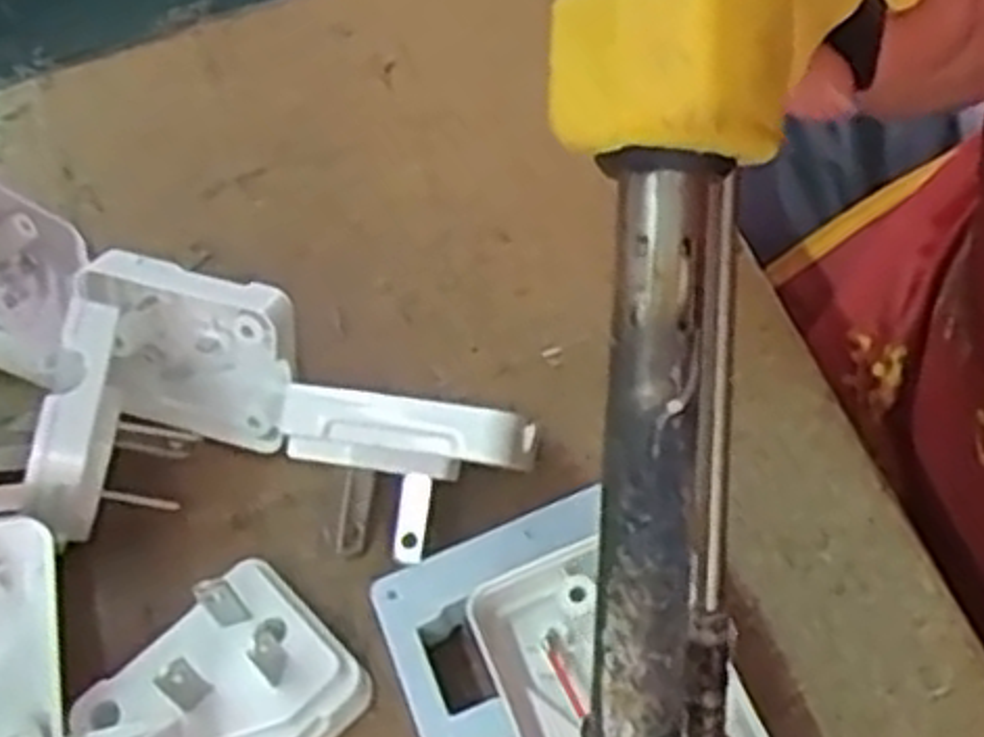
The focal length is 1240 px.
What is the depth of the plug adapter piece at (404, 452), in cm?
24.9
